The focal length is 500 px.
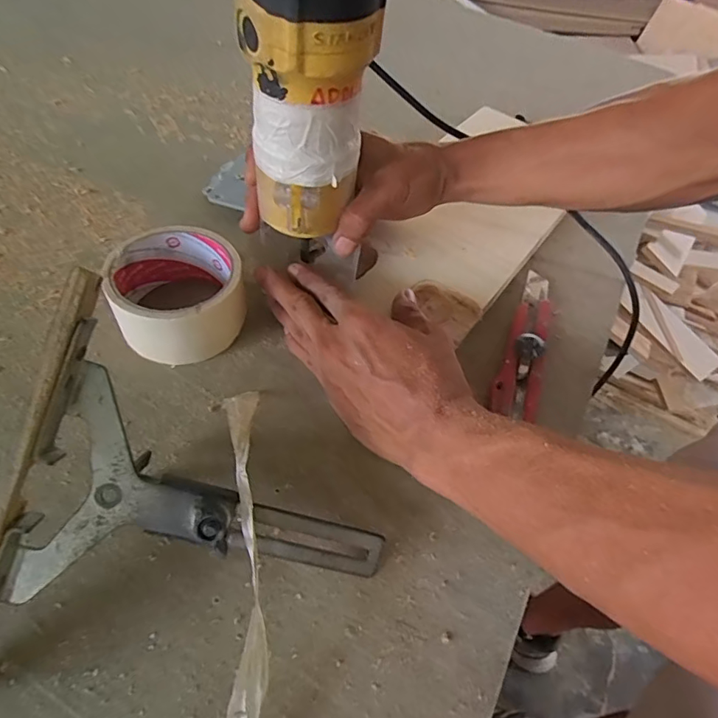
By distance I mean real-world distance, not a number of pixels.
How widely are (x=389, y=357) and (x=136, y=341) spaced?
172 mm

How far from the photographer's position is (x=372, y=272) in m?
0.40

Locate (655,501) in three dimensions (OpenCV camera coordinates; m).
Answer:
(0.102, 0.049, 0.172)

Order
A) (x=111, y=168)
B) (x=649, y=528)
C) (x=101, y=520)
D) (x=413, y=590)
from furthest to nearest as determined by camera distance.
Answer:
(x=111, y=168) > (x=413, y=590) > (x=101, y=520) > (x=649, y=528)

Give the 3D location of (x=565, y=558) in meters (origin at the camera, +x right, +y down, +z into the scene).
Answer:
(0.080, 0.077, 0.193)

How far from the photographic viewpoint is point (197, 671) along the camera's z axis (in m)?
0.25

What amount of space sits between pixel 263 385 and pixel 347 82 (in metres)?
0.20

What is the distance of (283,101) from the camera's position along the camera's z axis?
0.922 feet

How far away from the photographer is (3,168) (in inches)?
17.86

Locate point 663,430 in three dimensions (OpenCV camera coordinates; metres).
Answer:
(0.785, 0.184, 1.292)

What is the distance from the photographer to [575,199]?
1.201ft

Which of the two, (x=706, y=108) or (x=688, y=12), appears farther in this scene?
(x=688, y=12)

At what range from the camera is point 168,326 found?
320mm

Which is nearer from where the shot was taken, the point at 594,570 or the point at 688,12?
the point at 594,570

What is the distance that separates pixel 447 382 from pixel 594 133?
8.47 inches

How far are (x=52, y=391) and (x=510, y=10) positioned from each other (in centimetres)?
222.1

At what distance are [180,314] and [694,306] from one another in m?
1.43

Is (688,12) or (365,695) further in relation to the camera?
(688,12)

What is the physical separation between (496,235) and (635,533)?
32.4 centimetres

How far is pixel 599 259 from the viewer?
0.47m

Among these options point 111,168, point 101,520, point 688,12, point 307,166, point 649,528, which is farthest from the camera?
point 688,12

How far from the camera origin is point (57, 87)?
1.756 feet

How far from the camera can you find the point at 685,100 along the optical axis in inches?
12.90
